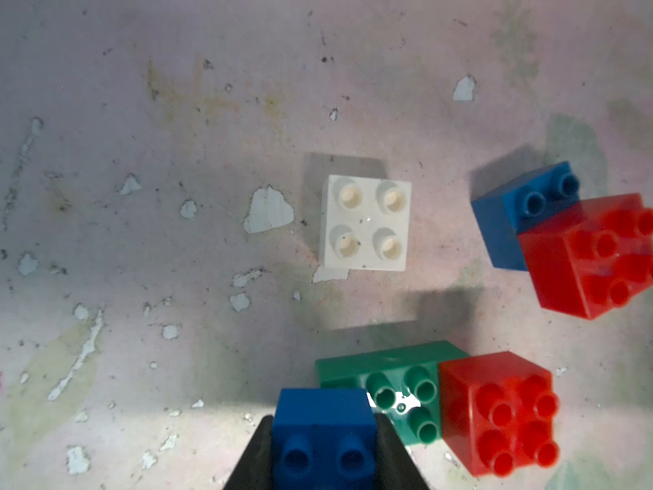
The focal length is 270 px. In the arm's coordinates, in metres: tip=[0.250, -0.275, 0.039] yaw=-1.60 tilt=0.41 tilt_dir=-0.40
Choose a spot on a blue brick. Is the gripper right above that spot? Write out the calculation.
Blue brick: pixel (323, 422)
Where the gripper would land: (324, 418)
Gap right in the picture ≈ -0.003 m
Gap up in the picture ≈ 0.009 m
Picture right, in the arm's axes = (cos(yaw), sin(yaw)) = (cos(-1.60), sin(-1.60)) = (-0.029, -1.000)
Picture up, in the arm's axes = (-sin(yaw), cos(yaw)) = (1.000, -0.029)
Move = gap right * picture right + gap up * picture up = -0.003 * (-0.029, -1.000) + 0.009 * (1.000, -0.029) = (0.009, 0.003) m
Goal = tip + move = (0.250, -0.275) + (0.009, 0.003) = (0.259, -0.272) m
Distance to move = sqrt(0.009^2 + 0.003^2) = 0.009 m
Lined up (within 0.02 m)? 0.009 < 0.02, so yes
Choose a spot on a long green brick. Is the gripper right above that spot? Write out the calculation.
Long green brick: pixel (396, 373)
Where the gripper would land: (324, 418)
Gap right in the picture ≈ 0.030 m
Gap up in the picture ≈ 0.009 m
Picture right, in the arm's axes = (cos(yaw), sin(yaw)) = (cos(-1.60), sin(-1.60)) = (-0.029, -1.000)
Picture up, in the arm's axes = (-sin(yaw), cos(yaw)) = (1.000, -0.029)
Move = gap right * picture right + gap up * picture up = 0.030 * (-0.029, -1.000) + 0.009 * (1.000, -0.029) = (0.008, -0.030) m
Goal = tip + move = (0.250, -0.275) + (0.008, -0.030) = (0.258, -0.305) m
Distance to move = sqrt(0.008^2 + (-0.030)^2) = 0.031 m
Lined up (within 0.02 m)? 0.031 >= 0.02, so no
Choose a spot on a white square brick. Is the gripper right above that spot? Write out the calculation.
White square brick: pixel (363, 240)
Where the gripper would land: (324, 418)
Gap right in the picture ≈ 0.015 m
Gap up in the picture ≈ 0.056 m
Picture right, in the arm's axes = (cos(yaw), sin(yaw)) = (cos(-1.60), sin(-1.60)) = (-0.029, -1.000)
Picture up, in the arm's axes = (-sin(yaw), cos(yaw)) = (1.000, -0.029)
Move = gap right * picture right + gap up * picture up = 0.015 * (-0.029, -1.000) + 0.056 * (1.000, -0.029) = (0.056, -0.017) m
Goal = tip + move = (0.250, -0.275) + (0.056, -0.017) = (0.306, -0.292) m
Distance to move = sqrt(0.056^2 + (-0.017)^2) = 0.059 m
Lined up (within 0.02 m)? 0.059 >= 0.02, so no
